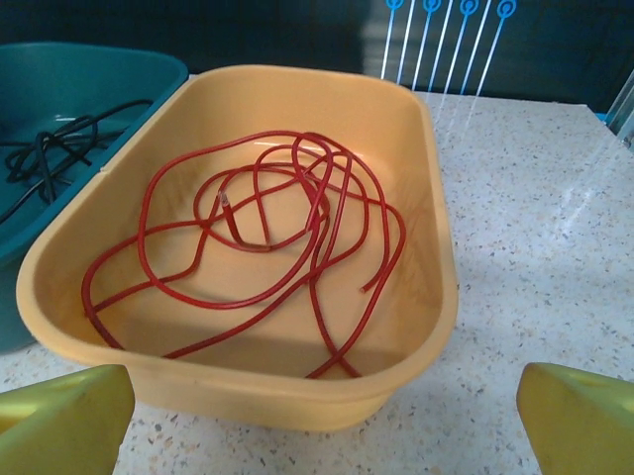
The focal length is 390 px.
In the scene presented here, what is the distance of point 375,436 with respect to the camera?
0.167m

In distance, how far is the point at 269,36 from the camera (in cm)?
40.8

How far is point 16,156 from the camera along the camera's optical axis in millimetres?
288

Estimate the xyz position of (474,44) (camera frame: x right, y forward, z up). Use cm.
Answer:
(16.3, 40.2, 20.7)

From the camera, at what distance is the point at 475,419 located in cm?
17.5

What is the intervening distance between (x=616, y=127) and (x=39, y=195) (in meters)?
0.545

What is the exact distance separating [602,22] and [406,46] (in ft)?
0.625

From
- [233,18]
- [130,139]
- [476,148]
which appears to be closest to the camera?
[130,139]

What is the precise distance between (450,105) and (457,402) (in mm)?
326

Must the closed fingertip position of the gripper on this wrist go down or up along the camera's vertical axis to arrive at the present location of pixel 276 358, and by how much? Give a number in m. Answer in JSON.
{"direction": "down", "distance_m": 0.022}

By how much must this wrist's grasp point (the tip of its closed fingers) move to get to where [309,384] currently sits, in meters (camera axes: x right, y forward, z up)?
(-0.004, 0.022, -0.008)

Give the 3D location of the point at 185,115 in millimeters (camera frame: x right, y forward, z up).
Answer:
(-87, 254, 83)

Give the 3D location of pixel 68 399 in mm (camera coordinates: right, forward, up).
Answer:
(-48, 74, -30)

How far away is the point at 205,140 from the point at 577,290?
26.5 centimetres

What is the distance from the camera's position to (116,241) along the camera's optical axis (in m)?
0.192

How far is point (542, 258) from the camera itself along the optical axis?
0.823 feet

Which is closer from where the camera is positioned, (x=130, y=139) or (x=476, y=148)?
(x=130, y=139)

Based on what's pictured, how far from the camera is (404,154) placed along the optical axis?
269 millimetres

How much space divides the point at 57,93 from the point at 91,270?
0.230m

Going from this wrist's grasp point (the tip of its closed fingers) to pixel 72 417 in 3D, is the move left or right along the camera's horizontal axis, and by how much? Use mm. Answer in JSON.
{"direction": "left", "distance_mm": 49}

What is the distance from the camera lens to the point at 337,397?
11.3 centimetres

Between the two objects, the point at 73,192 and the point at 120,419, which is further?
the point at 73,192

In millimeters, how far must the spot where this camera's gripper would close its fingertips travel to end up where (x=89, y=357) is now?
75

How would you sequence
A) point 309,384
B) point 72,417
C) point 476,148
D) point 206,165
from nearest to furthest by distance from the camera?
point 72,417
point 309,384
point 206,165
point 476,148

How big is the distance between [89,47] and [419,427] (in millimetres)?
349

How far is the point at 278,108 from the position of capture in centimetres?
30.2
